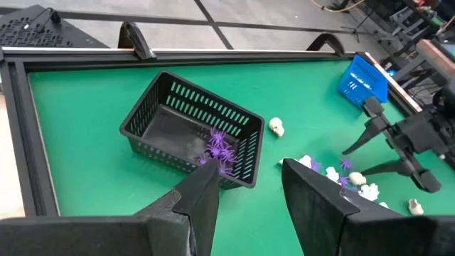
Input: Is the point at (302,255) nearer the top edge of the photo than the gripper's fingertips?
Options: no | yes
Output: no
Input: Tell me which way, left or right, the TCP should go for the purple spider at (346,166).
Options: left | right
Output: right
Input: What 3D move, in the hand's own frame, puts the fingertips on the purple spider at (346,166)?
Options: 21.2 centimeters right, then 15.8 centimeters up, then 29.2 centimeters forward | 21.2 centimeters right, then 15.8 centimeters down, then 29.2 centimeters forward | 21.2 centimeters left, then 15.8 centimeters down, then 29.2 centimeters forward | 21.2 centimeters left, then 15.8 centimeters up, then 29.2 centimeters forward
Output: 21.2 centimeters right, then 15.8 centimeters down, then 29.2 centimeters forward
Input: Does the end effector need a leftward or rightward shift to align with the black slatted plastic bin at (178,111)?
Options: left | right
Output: left
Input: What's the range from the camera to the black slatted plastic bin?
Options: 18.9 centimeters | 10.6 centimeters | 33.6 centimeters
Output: 33.6 centimeters
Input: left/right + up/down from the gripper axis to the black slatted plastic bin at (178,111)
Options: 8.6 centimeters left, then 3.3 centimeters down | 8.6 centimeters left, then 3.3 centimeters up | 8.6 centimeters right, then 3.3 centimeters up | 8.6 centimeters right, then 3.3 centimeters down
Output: 8.6 centimeters left, then 3.3 centimeters down
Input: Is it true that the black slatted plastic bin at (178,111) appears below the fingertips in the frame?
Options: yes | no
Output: no
